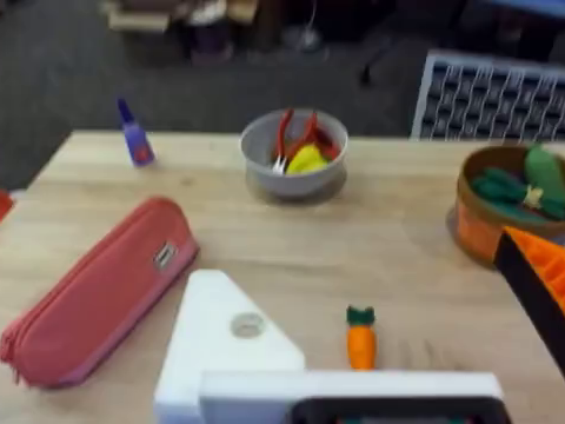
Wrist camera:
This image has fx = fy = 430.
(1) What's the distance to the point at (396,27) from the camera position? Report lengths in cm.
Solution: 327.3 cm
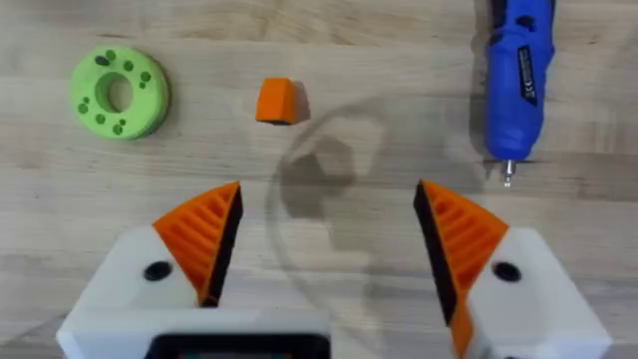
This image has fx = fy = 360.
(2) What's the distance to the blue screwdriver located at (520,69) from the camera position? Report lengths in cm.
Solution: 30.6 cm
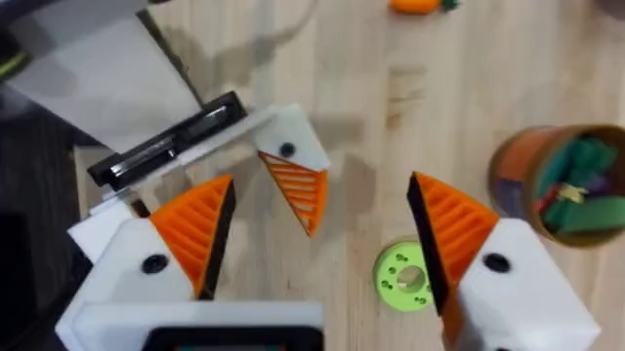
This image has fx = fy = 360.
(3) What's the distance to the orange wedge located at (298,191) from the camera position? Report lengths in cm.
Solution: 26.7 cm
